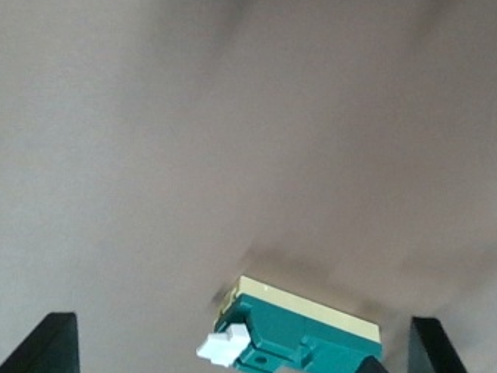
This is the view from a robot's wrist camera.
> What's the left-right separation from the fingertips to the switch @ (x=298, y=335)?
right 2.1 cm
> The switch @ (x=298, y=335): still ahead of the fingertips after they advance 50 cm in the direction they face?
no
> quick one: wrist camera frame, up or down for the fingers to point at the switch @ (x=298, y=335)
down
